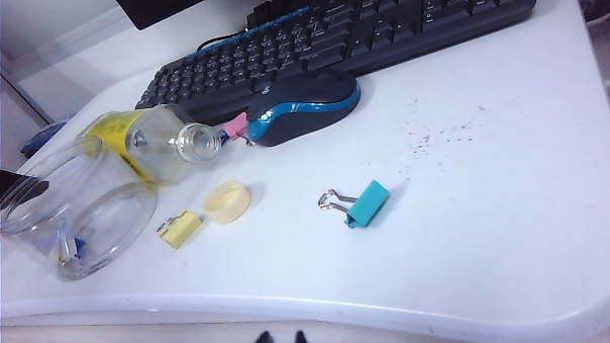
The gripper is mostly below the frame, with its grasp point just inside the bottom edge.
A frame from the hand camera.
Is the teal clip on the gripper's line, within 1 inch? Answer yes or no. No
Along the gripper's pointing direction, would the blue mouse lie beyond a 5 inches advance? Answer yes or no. Yes
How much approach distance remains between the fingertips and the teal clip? About 5.5 inches
